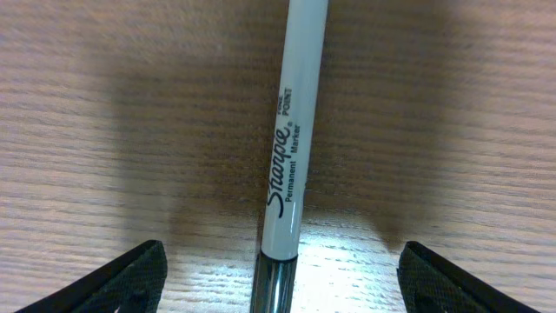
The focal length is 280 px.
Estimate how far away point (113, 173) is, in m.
0.099
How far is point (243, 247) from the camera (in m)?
0.104
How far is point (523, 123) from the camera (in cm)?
9.3
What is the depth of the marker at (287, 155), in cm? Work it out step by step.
True span ~ 1.1 cm
Edge pixels: (272, 153), (309, 158)
Span in pixels = sqrt((309 - 272)**2 + (158 - 153)**2) = 37 px
Depth = focal length * true span / span in pixels = 280 * 1.1 / 37 = 8.3 cm
